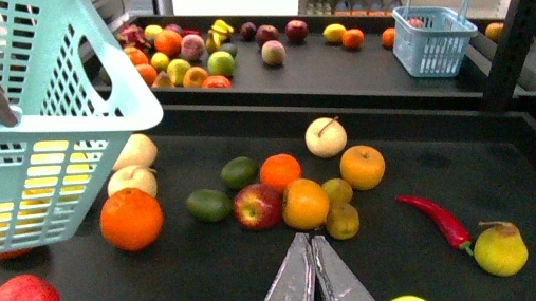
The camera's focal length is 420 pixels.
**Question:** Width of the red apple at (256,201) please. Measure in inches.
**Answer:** ~3.1 in

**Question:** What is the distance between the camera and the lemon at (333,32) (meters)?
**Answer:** ~1.518 m

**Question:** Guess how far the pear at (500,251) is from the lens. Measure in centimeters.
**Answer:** ~61.7 cm

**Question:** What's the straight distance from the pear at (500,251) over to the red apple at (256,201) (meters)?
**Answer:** ~0.375 m

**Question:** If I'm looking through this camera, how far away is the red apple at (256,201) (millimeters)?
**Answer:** ~686 mm

